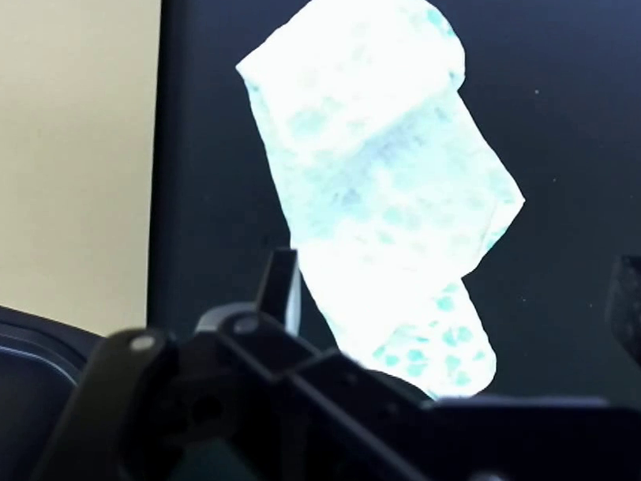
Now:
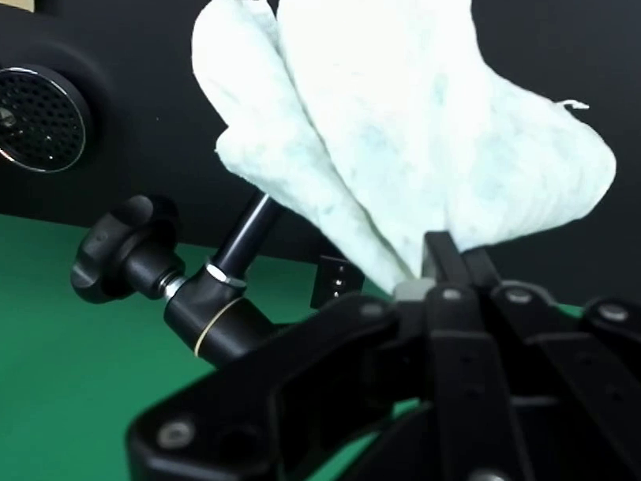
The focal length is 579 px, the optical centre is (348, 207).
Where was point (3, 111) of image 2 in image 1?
hidden
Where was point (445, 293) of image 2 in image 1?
on the gripper
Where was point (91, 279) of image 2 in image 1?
out of view
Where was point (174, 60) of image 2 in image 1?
hidden
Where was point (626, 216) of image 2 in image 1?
out of view
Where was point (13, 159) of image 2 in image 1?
hidden
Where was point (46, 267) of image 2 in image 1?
hidden
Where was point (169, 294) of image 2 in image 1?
out of view
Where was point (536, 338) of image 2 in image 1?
on the gripper
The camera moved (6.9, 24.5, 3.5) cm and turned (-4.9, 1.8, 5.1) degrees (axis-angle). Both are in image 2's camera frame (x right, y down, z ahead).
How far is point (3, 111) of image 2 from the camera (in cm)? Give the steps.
In image 1: hidden, so can't triangulate
Depth ≈ 47.3 cm
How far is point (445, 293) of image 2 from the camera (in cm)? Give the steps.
In image 1: it moves with the camera, so can't triangulate
Depth ≈ 12.7 cm
